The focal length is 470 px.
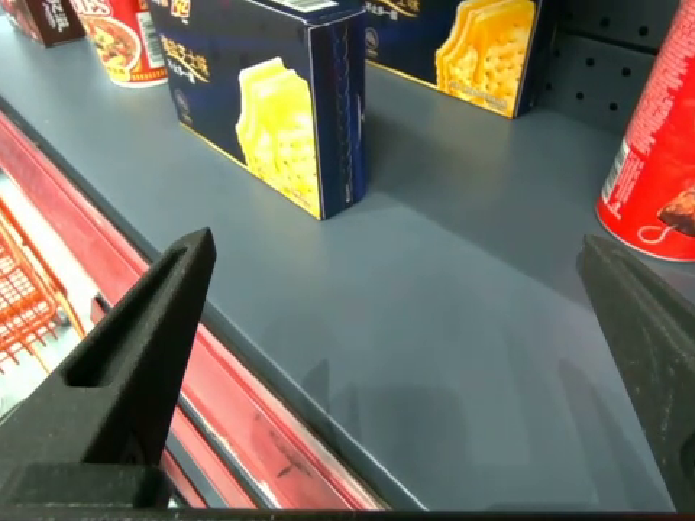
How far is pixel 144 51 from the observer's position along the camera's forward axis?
1.256 feet

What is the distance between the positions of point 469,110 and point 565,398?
24.1 centimetres

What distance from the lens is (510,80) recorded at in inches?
13.89

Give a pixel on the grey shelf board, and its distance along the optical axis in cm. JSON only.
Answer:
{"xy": [455, 319], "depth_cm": 22.9}

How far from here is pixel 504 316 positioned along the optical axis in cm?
22.9

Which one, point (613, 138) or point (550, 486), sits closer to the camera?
point (550, 486)

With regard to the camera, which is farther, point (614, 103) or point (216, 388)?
point (614, 103)

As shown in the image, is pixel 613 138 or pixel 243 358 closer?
pixel 243 358

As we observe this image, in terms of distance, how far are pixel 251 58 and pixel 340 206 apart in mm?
93

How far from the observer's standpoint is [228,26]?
260mm

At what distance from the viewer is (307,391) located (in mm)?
207

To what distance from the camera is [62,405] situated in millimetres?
74

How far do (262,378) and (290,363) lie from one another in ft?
0.044

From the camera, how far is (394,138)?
34.1 centimetres

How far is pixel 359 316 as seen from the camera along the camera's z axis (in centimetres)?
23.3

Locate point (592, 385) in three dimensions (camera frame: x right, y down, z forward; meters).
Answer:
(0.107, 0.054, 0.201)

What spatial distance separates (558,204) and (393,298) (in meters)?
0.125

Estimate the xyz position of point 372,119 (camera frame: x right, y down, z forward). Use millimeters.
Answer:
(20, -108, 360)
